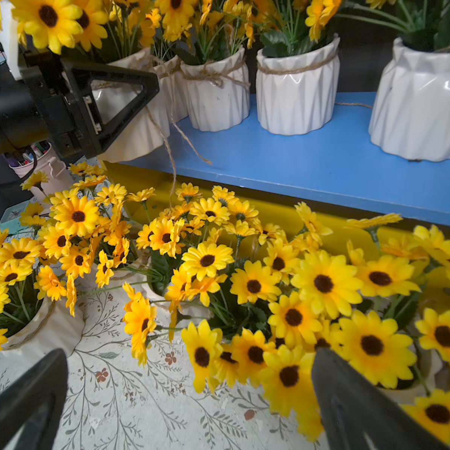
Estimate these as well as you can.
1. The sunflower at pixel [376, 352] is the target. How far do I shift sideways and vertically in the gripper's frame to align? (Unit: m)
right 0.111, down 0.048
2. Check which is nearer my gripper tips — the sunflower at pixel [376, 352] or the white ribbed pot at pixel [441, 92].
sunflower
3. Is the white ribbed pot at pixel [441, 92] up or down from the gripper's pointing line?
up
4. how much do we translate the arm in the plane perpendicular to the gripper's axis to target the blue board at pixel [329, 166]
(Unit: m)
right 0.135, up 0.019
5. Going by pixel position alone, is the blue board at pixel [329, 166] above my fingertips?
yes
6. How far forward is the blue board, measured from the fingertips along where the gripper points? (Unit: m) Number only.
0.192
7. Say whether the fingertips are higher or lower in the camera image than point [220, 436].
higher
